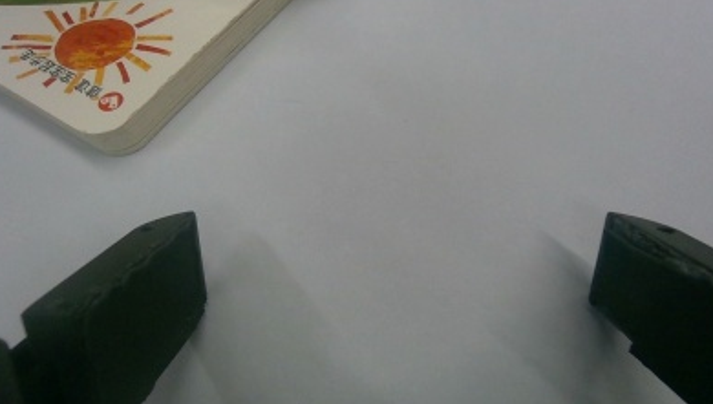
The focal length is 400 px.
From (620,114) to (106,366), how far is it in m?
0.14

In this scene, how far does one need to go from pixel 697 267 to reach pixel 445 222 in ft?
0.18

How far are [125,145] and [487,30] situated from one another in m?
0.12

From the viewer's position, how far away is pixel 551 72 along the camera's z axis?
5.14 inches

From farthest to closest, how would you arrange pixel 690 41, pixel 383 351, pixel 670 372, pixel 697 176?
1. pixel 690 41
2. pixel 697 176
3. pixel 383 351
4. pixel 670 372

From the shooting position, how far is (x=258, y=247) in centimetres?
10.3

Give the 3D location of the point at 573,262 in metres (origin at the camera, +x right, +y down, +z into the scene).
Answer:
(0.056, 0.016, 0.102)

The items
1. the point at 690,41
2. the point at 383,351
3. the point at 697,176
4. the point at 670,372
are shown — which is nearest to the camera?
the point at 670,372

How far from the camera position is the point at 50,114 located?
11.0 cm

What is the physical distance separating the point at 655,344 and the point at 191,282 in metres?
0.09

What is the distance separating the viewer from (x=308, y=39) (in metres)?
0.14

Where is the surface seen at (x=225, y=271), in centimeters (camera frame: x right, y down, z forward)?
(-3.3, 1.8, 10.0)

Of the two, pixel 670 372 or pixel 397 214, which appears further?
pixel 397 214

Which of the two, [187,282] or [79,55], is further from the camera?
[79,55]

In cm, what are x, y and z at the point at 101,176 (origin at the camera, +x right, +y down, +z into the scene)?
(-7.2, -0.7, 11.2)

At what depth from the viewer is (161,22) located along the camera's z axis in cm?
12.6

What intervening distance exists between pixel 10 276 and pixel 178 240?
2.43 inches

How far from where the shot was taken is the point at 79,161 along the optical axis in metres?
0.12

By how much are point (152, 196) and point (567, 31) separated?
146 millimetres

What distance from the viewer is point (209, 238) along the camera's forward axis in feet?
0.34

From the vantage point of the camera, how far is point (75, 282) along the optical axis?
5.8 cm

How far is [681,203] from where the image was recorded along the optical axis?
11.0 centimetres

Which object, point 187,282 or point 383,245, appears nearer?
point 187,282
